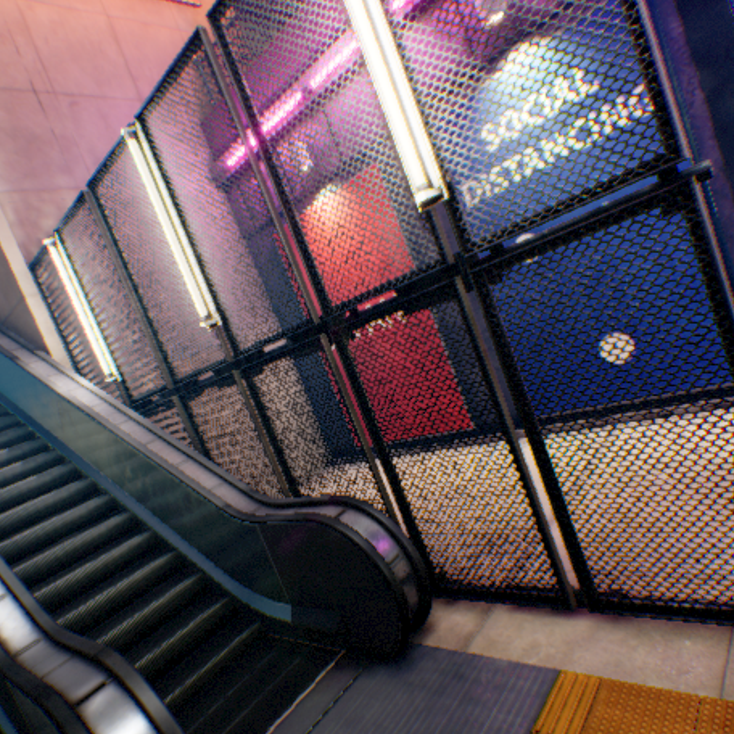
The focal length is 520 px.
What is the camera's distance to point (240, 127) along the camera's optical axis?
4.04 meters

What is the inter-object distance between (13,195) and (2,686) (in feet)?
22.1

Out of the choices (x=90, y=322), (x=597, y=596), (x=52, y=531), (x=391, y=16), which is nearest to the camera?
(x=391, y=16)

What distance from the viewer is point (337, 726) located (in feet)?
10.5

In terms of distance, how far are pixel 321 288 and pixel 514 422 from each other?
4.88 metres

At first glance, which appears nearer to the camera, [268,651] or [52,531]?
[268,651]

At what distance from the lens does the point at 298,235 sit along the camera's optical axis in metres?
4.04

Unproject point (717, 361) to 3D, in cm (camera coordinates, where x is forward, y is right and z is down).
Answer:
(608, 390, -3)

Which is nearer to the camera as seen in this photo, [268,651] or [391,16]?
[391,16]

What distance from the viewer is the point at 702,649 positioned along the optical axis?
2891 mm

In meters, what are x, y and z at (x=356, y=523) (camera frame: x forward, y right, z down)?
(3.79, -0.09, 1.19)

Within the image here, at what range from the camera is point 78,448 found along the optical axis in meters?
6.23

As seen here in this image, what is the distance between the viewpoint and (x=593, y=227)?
2814mm

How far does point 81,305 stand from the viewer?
6.36 metres

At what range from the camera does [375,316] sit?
380cm

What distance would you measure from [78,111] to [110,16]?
7.26ft

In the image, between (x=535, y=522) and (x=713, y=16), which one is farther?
(x=713, y=16)

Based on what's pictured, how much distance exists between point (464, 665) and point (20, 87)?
9.58 metres

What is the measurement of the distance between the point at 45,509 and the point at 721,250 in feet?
26.3

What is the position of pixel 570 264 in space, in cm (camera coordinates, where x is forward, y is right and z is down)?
(671, 250, -124)

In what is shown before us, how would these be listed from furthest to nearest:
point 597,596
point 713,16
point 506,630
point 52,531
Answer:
point 52,531, point 713,16, point 506,630, point 597,596

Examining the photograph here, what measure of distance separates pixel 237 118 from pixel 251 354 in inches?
82.0

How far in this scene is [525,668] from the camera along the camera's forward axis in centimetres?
317
